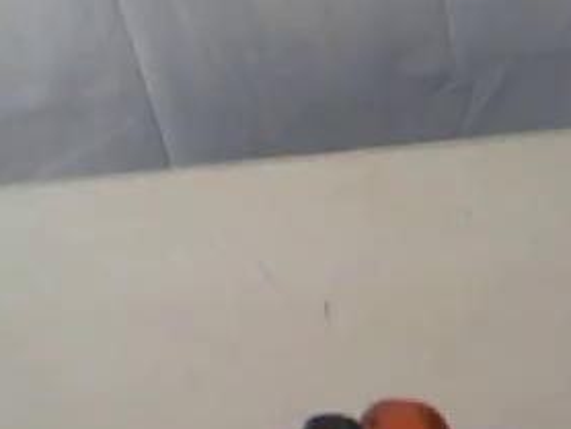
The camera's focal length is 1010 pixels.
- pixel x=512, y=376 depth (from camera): 48.7 centimetres
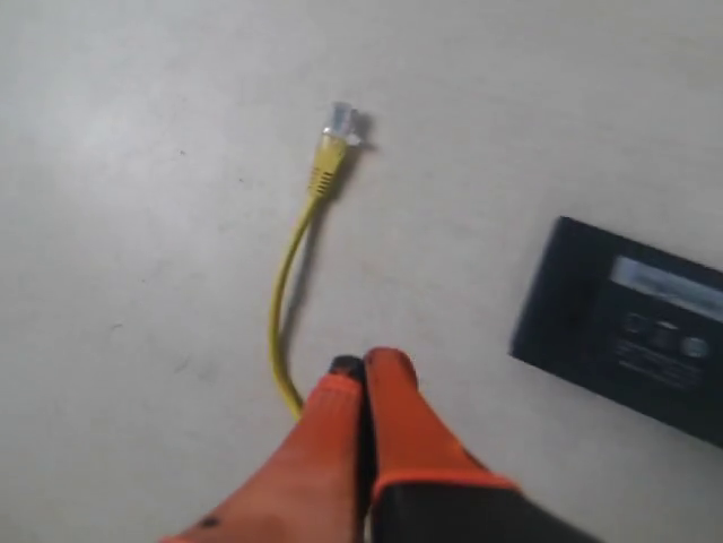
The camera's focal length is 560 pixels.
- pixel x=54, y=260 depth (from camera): 26.6 centimetres
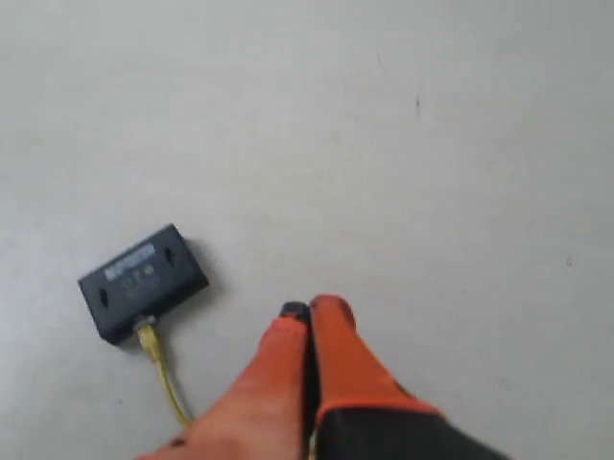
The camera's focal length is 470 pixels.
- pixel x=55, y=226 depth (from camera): 41.6 centimetres
